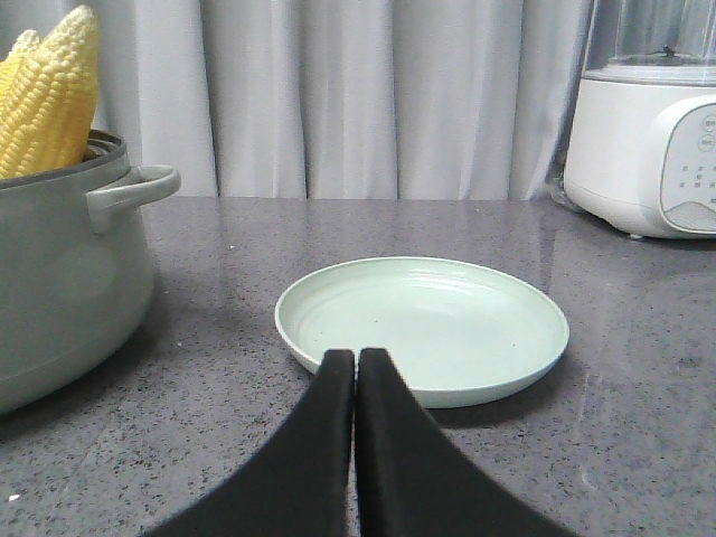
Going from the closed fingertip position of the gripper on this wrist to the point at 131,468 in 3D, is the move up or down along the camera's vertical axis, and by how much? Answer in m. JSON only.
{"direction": "down", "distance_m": 0.080}

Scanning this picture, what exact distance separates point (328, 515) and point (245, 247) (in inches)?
21.45

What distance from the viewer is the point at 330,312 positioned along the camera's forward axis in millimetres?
426

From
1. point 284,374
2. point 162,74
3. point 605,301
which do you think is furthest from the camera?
point 162,74

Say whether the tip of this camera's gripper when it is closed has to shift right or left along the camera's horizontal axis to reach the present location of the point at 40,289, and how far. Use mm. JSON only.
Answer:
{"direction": "left", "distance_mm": 165}

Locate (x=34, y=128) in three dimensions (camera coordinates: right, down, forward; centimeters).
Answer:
(-17.3, -6.6, 29.9)

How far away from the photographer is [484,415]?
32.4cm

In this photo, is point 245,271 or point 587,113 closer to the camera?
point 245,271

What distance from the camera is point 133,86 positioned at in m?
0.743

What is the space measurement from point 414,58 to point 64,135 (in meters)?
0.522

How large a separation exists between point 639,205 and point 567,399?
32.8cm

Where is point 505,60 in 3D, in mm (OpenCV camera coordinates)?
(188, -245, 720)

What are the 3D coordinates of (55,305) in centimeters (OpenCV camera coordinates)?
(-16.2, 2.9, 30.0)

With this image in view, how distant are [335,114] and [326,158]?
61 millimetres

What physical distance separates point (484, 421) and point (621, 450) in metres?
0.071

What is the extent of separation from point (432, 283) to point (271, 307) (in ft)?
0.442

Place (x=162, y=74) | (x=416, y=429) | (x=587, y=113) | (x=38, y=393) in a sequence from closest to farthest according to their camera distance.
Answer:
(x=416, y=429), (x=38, y=393), (x=587, y=113), (x=162, y=74)

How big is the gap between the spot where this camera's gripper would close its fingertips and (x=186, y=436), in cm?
21.9

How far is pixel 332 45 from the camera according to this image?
73.1 cm

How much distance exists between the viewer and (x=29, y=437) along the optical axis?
0.997ft

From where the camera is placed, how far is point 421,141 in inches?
30.37

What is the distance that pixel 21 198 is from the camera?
0.914 ft

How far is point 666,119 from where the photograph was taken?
0.545 metres

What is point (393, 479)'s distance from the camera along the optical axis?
7.1 cm

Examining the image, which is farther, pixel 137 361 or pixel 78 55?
pixel 137 361

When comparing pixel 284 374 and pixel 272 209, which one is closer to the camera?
pixel 284 374

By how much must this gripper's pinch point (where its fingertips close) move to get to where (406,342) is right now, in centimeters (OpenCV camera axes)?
(3.4, 3.5, 27.1)
